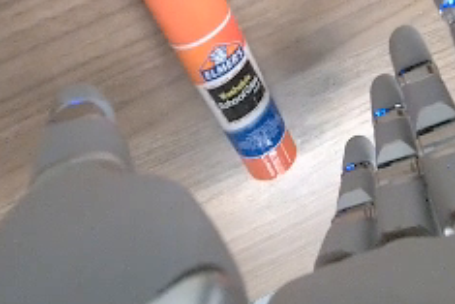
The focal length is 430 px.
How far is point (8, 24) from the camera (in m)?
0.161
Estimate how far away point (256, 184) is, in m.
0.243
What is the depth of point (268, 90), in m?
0.195
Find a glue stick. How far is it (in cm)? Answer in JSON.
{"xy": [217, 66], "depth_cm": 16.8}
